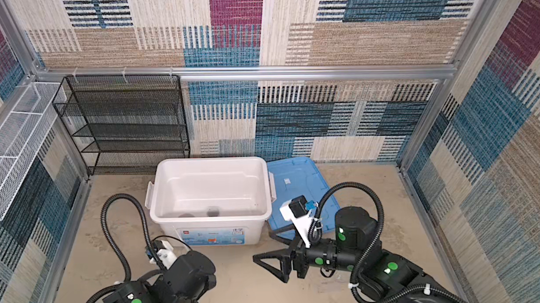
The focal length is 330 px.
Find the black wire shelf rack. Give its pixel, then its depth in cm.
(116, 124), 112.2 cm
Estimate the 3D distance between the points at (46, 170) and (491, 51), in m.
1.285
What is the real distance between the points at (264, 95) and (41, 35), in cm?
64.3
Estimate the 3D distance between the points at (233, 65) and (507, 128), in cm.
71.7
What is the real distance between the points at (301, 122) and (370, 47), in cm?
30.6
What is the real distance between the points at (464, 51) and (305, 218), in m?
0.748
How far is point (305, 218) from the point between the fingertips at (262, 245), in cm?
12.7
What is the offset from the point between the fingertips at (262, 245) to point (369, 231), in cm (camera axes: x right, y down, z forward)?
15.8, -4.5, -16.3
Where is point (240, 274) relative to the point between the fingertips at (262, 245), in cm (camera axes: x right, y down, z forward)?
-4.0, 11.9, 25.4
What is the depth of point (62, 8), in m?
0.836
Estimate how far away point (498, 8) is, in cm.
83.8
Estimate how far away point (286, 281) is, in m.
0.630
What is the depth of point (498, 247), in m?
0.845
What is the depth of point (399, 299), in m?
0.529
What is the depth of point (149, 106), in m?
1.076
